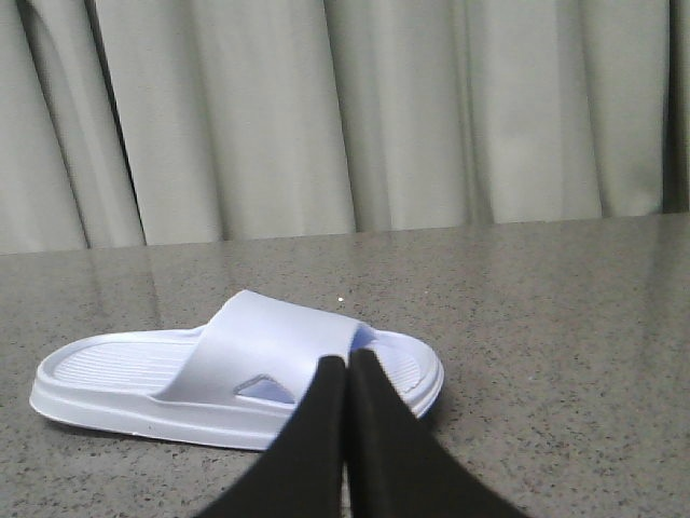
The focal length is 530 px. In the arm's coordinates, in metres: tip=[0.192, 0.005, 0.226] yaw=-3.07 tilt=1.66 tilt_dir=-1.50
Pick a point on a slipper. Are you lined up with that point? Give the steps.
Slipper: pixel (223, 382)
Spot straight below the gripper: below the picture
Gap right in the picture: about -0.071 m
Gap up in the picture: about 0.134 m
Picture right, in the arm's axes = (cos(yaw), sin(yaw)) = (cos(-3.07), sin(-3.07)) = (-0.997, -0.072)
Picture up, in the arm's axes = (-sin(yaw), cos(yaw)) = (0.072, -0.997)
Move = gap right * picture right + gap up * picture up = -0.071 * (-0.997, -0.072) + 0.134 * (0.072, -0.997) = (0.080, -0.128) m
Target = tip + move = (0.192, 0.005) + (0.080, -0.128) = (0.272, -0.123) m
Length of the move = sqrt(0.080^2 + (-0.128)^2) = 0.151 m
Lined up (within 0.02 m)? 0.151 >= 0.02, so no
